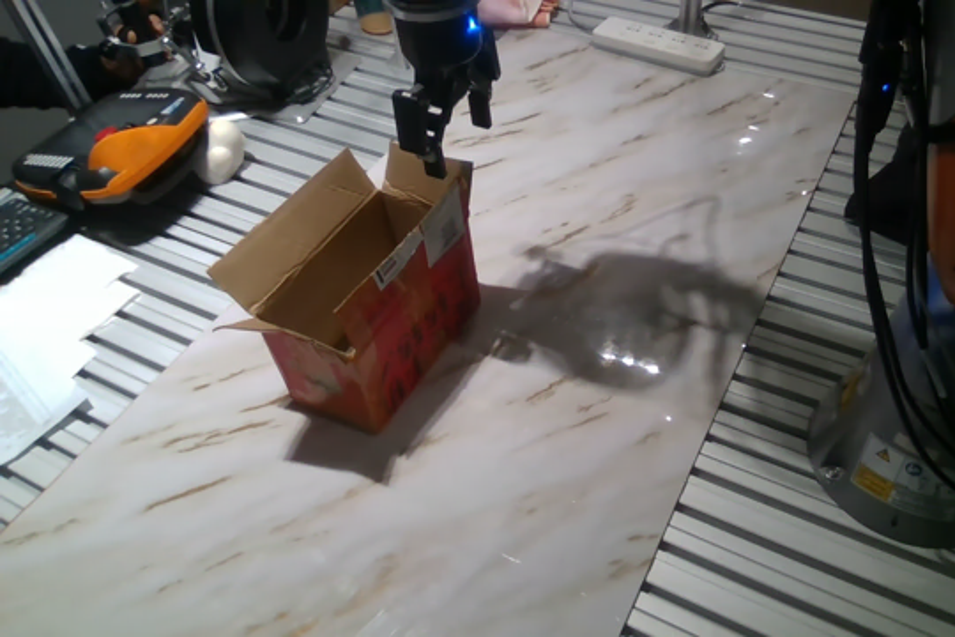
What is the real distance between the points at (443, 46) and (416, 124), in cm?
7.2
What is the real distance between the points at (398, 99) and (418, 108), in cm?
2.0
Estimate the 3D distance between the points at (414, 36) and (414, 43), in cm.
0.7
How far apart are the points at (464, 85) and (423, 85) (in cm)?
5.8
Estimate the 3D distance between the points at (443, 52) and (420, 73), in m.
0.034
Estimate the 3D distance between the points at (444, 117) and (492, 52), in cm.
10.0
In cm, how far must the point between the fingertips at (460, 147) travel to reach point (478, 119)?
4.3
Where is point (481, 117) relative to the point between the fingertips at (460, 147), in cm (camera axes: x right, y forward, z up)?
2.0, 1.7, 3.5
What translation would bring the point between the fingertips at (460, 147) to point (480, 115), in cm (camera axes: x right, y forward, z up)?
1.8, 1.6, 3.7
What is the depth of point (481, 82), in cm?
79.9
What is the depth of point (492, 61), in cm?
81.4
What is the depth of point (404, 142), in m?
0.755
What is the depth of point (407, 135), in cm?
75.6
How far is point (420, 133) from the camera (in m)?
0.739
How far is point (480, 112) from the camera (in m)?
0.848
